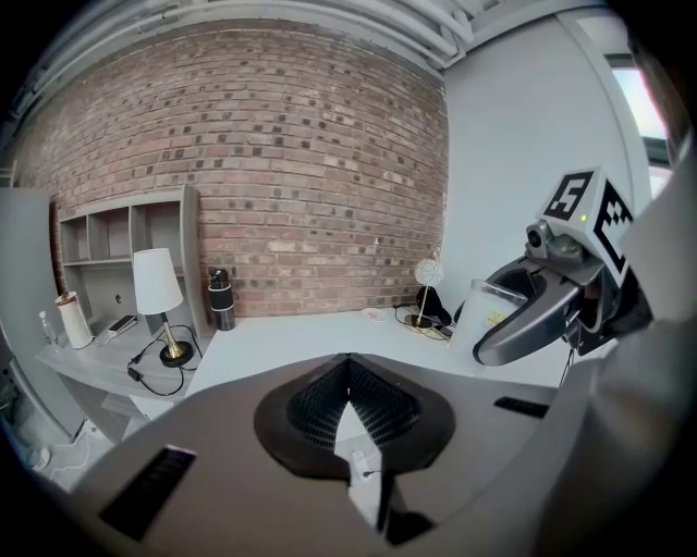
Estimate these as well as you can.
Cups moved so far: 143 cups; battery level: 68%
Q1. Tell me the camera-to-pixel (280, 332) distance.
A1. 640 millimetres

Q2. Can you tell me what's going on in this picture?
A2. A fisheye view over a gripper shows a room with a brick wall, desks holding lamps and bottles, and another gripper on the right by a translucent cup.

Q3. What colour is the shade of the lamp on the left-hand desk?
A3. The lampshade is white.

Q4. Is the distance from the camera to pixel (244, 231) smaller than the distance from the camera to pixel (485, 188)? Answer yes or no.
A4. yes

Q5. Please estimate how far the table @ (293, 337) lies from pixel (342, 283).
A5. 360 millimetres

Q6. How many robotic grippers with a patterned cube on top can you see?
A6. Just one.

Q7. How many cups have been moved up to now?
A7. So far, 143 cups have been moved.

